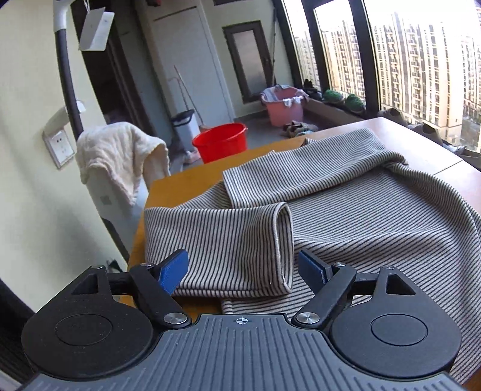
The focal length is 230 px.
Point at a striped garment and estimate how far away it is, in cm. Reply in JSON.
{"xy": [343, 198], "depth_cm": 26.9}
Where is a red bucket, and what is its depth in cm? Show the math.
Pixel: (221, 141)
Endpoints: (198, 149), (245, 134)
Size in the image = sqrt((245 - 198)^2 + (149 - 134)^2) = 49 px
Actual size: about 27.8 cm
Depth = focal length * actual size / size in the image = 230 * 27.8 / 49 = 130.5 cm
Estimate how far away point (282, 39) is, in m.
2.08
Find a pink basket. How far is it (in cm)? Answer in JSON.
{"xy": [281, 114], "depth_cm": 197.1}
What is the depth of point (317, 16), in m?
1.38
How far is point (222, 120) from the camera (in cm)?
247.9
